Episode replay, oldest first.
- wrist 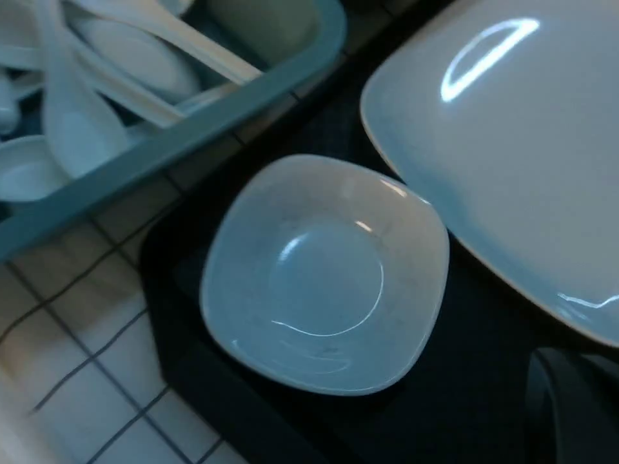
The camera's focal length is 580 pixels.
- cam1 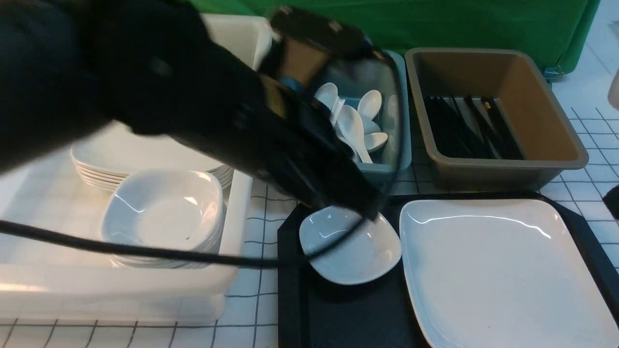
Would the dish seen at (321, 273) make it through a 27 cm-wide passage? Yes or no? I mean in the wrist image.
Yes.
